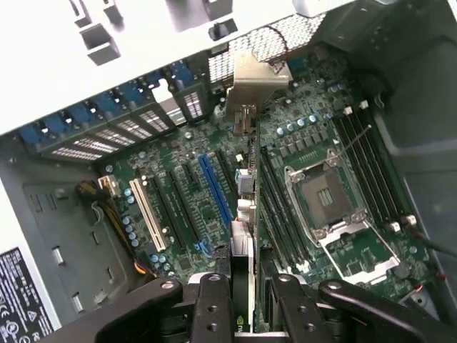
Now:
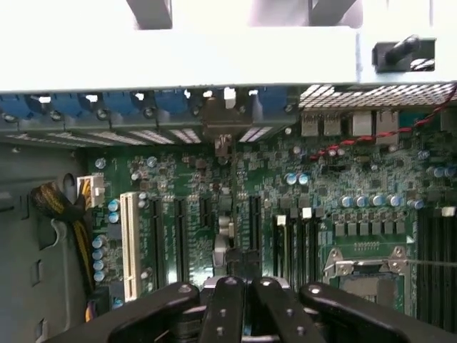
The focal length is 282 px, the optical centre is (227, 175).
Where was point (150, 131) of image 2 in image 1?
[129, 120]
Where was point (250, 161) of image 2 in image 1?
[207, 129]
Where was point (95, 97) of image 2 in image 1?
[94, 108]
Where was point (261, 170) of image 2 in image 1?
[216, 132]
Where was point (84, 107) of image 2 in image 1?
[91, 115]
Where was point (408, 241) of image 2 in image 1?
[335, 142]
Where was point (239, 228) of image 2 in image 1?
[216, 176]
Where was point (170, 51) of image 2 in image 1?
[120, 66]
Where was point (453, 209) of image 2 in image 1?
[350, 108]
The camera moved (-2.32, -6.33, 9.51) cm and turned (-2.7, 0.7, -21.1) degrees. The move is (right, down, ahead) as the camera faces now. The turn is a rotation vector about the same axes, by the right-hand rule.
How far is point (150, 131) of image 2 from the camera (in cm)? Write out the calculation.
In image 1: (129, 120)
Lens distortion: small
Without the rotation = (129, 120) rotated by (2.7, -0.7, 21.1) degrees = (153, 73)
Disparity in y = 73 - 131 = -58 px
Pixels from centre = 73 - 175 = -102 px
Depth = (focal length * move down - pixels from centre * move ahead) / disparity = (282 * (-6.33) - (-102) * 9.51) / (-58) = (-1785.06 - (-970.02)) / (-58) = -815.04 / (-58) = 14.1 cm
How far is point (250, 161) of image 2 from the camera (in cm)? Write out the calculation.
In image 1: (207, 129)
Lens distortion: small
Without the rotation = (207, 129) rotated by (2.7, -0.7, 21.1) degrees = (224, 111)
Disparity in y = 111 - 161 = -50 px
Pixels from centre = 111 - 175 = -64 px
Depth = (focal length * move down - pixels from centre * move ahead) / disparity = (282 * (-6.33) - (-64) * 9.51) / (-50) = (-1785.06 - (-608.64)) / (-50) = -1176.42 / (-50) = 23.5 cm
